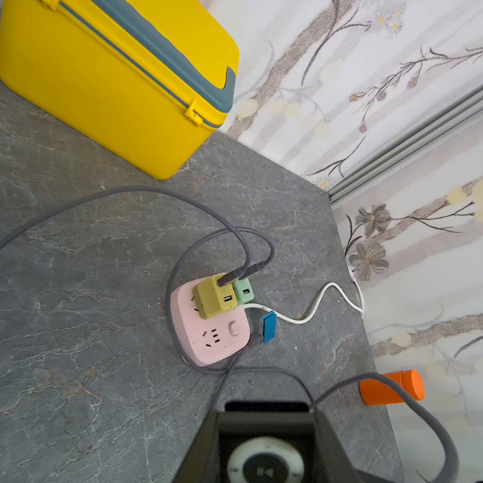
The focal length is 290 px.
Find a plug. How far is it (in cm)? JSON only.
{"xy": [214, 298], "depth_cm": 33.1}
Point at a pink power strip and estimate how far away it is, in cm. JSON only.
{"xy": [211, 338], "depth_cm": 35.4}
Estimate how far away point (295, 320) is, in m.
0.528
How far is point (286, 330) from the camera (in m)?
0.508
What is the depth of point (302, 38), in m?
0.492
